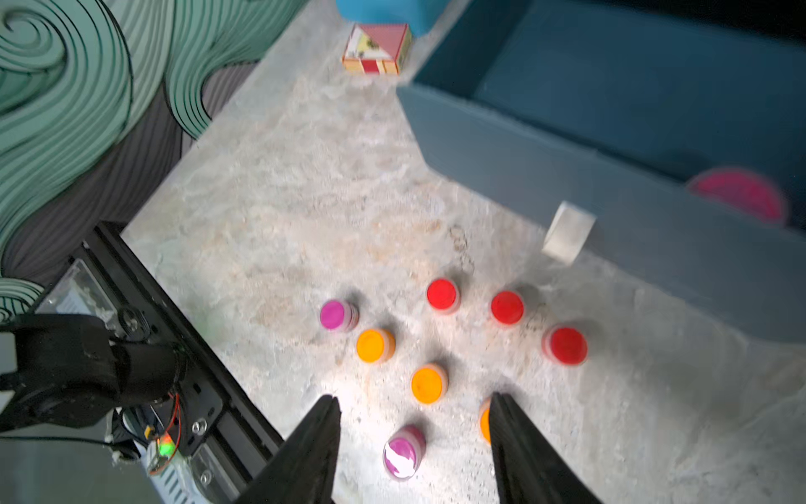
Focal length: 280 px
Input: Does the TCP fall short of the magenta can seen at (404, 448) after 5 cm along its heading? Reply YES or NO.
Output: YES
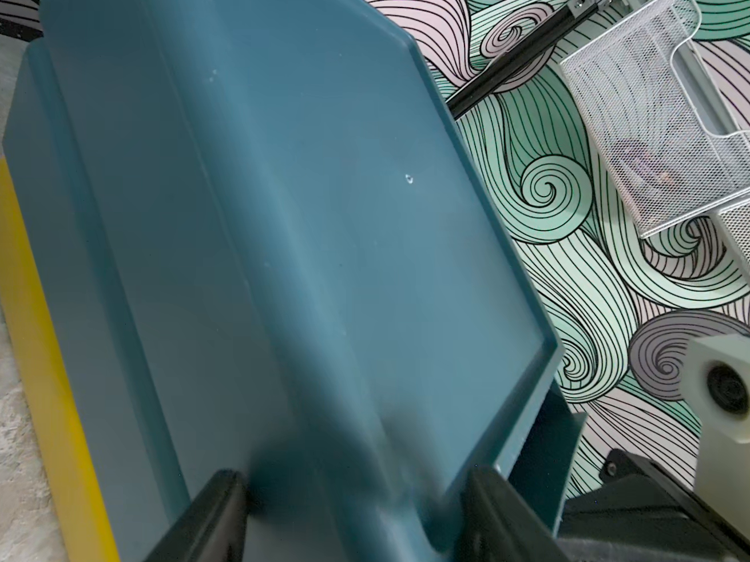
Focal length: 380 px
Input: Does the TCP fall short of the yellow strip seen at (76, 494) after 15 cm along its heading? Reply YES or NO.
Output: NO
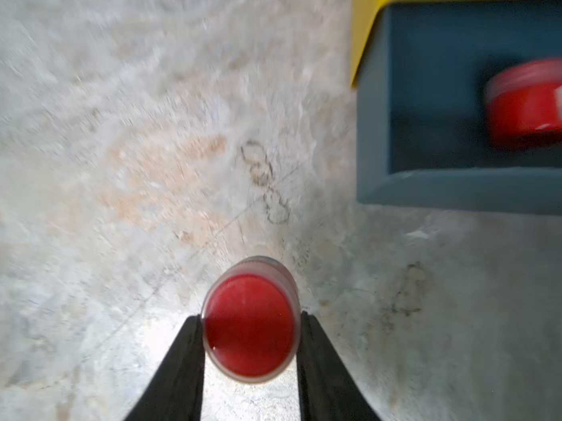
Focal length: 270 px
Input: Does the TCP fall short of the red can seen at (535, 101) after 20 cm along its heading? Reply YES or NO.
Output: NO
